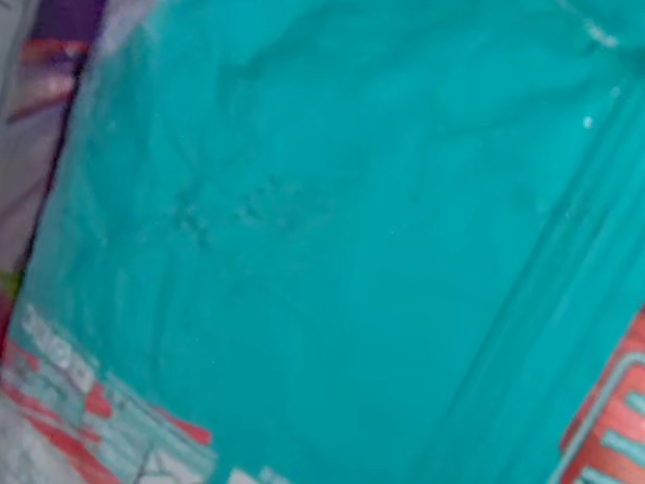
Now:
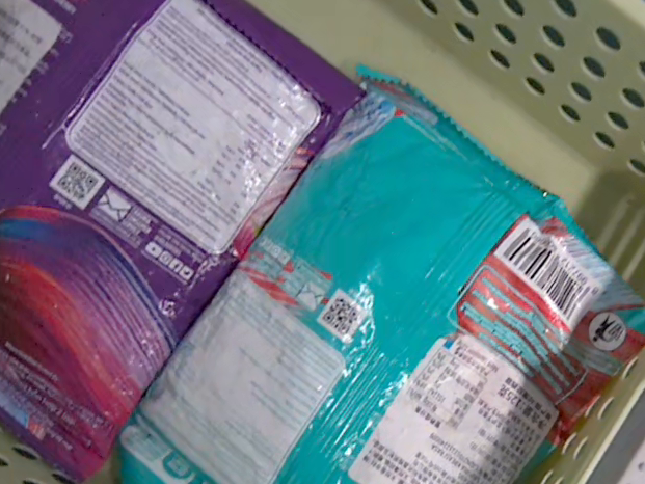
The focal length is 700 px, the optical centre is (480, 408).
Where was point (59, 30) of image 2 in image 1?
out of view
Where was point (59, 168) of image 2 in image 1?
out of view
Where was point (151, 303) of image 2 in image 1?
out of view
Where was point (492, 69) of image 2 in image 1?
out of view
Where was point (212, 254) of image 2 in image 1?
out of view
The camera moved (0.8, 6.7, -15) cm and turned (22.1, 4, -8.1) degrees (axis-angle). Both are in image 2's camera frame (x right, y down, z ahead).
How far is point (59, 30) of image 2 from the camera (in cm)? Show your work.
Same point in image 1: out of view, so can't triangulate
Estimated depth ≈ 22.1 cm
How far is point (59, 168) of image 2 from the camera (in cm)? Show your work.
Same point in image 1: out of view, so can't triangulate
Estimated depth ≈ 22.2 cm
